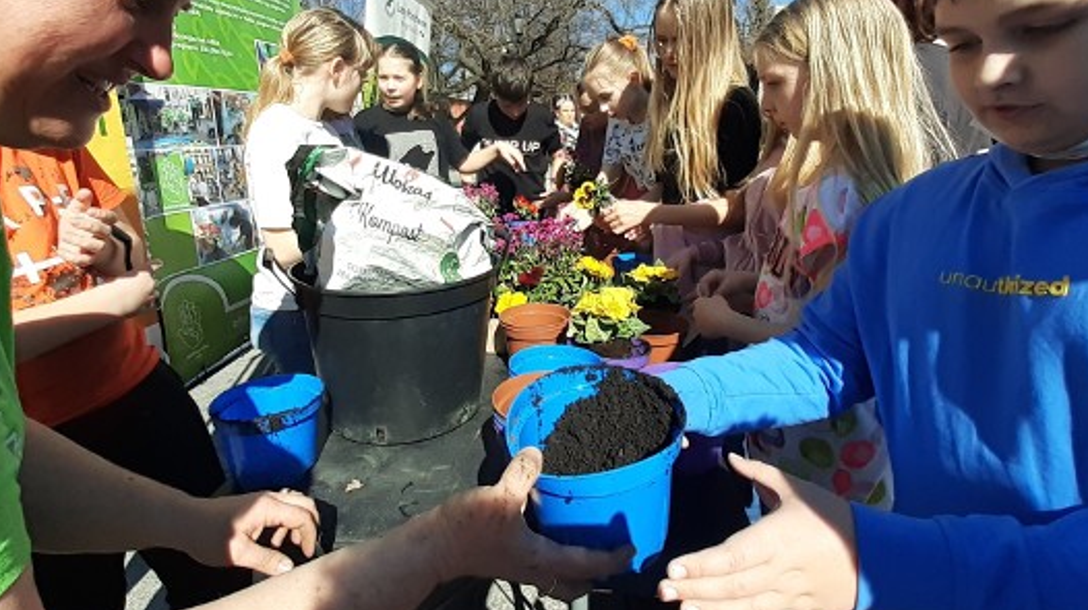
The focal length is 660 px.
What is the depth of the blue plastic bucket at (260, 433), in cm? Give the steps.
Edge pixels: (266, 375), (266, 489)
Real span: about 25.9 cm
Apparent span = 489 - 375 = 114 px
Depth = focal length * real span / apparent span = 660 * 25.9 / 114 = 149.9 cm
